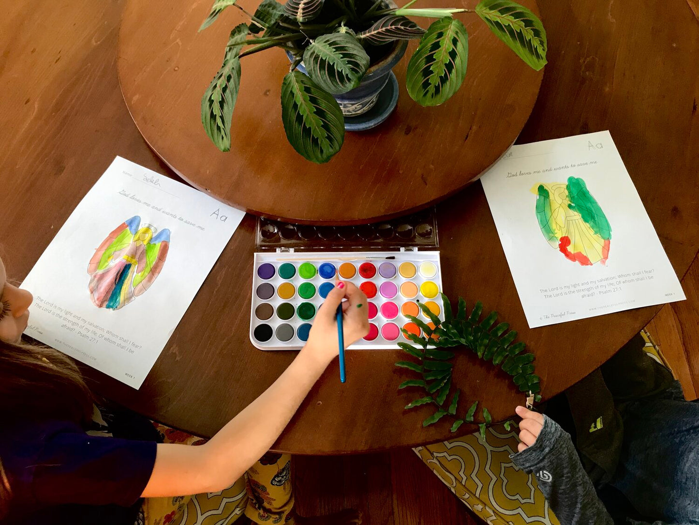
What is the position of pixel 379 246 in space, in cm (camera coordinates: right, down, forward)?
(5, -3, 82)

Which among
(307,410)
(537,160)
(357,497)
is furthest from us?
(357,497)

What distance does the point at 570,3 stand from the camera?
3.20 ft

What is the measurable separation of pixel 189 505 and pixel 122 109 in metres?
0.77

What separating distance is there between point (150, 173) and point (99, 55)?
306 millimetres

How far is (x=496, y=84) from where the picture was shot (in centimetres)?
86

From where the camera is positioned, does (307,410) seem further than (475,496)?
No

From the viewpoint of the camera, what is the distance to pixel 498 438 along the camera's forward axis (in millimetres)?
955

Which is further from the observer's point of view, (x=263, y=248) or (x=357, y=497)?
(x=357, y=497)

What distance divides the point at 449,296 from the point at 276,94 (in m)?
0.47

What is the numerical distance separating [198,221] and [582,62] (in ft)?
2.65

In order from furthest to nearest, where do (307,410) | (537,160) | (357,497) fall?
(357,497) > (537,160) > (307,410)

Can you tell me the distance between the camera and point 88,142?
0.88m

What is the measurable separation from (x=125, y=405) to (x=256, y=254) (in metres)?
0.31

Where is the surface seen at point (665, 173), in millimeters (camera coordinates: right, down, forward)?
(569, -160, 842)

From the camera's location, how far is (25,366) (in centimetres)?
67

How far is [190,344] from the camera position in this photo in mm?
753

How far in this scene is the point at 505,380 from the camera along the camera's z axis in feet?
2.38

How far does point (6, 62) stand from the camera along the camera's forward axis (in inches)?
37.0

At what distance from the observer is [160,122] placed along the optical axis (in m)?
0.84

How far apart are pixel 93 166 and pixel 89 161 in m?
0.01

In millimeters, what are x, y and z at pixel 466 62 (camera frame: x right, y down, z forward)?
(147, -252, 591)

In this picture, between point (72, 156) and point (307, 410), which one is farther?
point (72, 156)
